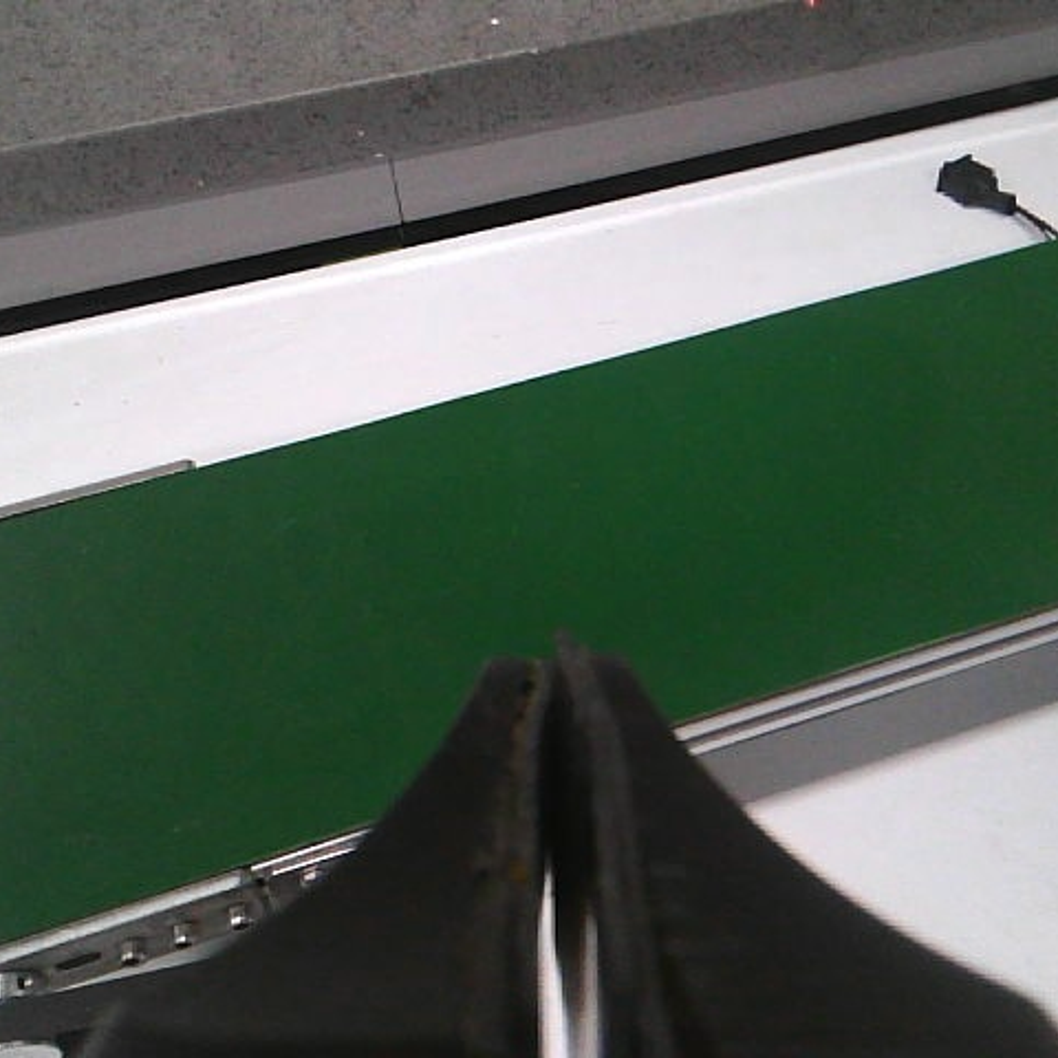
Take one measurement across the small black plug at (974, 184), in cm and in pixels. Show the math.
Actual size ~ 4.3 cm
Edge pixels: (942, 166), (1016, 209)
Apparent size = sqrt((1016 - 942)**2 + (209 - 166)**2) = 86 px
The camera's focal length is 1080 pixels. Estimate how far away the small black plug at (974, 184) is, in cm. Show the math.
Distance from the camera = focal length * actual size / apparent size = 1080 * 4.3 / 86 = 54.0 cm
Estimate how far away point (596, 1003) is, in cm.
8.5
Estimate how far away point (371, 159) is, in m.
0.525
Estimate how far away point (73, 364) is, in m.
0.520
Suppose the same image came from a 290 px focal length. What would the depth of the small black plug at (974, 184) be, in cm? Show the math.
Distance from the camera = focal length * actual size / apparent size = 290 * 4.3 / 86 = 14.5 cm
